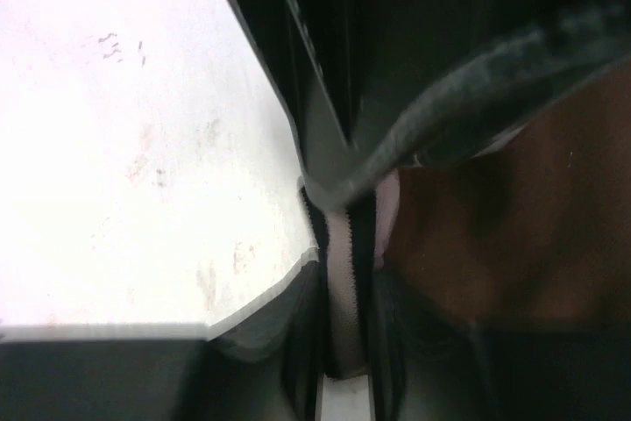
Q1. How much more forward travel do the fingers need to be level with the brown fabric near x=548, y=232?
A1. 0.9 cm.

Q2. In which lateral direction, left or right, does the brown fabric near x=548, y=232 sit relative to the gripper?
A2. Right.

